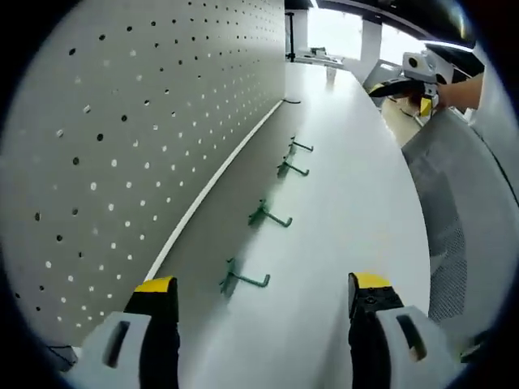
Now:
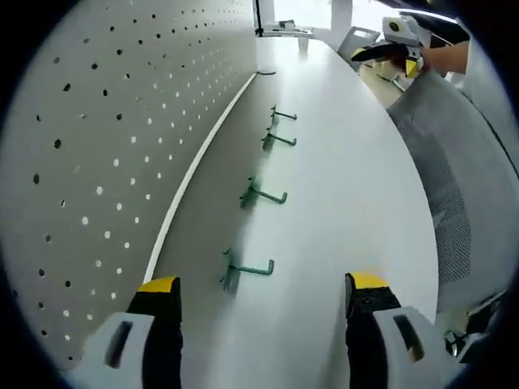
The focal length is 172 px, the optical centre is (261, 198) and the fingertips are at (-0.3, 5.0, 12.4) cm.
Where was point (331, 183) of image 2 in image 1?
[335, 214]
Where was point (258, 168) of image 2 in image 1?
[270, 193]
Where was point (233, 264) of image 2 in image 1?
[233, 272]
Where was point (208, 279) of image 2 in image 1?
[209, 281]
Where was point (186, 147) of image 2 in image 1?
[206, 164]
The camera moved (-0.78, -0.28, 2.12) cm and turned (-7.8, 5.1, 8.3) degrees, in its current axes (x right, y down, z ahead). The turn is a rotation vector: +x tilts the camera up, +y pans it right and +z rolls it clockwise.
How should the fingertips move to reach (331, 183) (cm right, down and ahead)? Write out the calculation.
In image 1: (335, 214)
Lens distortion: too large to triangulate
Depth by eye ≈ 19.6 cm
Right of the camera ≈ 8.4 cm
Down from the camera ≈ -1.8 cm
From the fingertips = (right, down, depth) − fingertips = (8.4, -1.8, 19.6) − (-0.3, 5.0, 12.4) = (8.7, -6.8, 7.2) cm
Would closing now pinch that exact spot? no
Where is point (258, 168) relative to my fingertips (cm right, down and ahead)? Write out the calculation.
In image 1: (270, 193)
Lens distortion: small
With the camera's turn undone = (270, 193) rotated by (7.8, -5.1, -8.3) degrees = (252, 169)
Parallax in x = 252 − 258 = -6 px, too small to triangulate
Depth by eye ≈ 21.4 cm
Right of the camera = (x − centre x) × depth ÷ focal length = (258 − 261) × 21.4 ÷ 172 = -0.4 cm
Down from the camera = (y − centre y) × depth ÷ focal length = (168 − 198) × 21.4 ÷ 172 = -3.7 cm
From the fingertips = (right, down, depth) − fingertips = (-0.4, -3.7, 21.4) − (-0.3, 5.0, 12.4) = (-0.1, -8.7, 9.0) cm
Would closing now pinch that exact spot? no
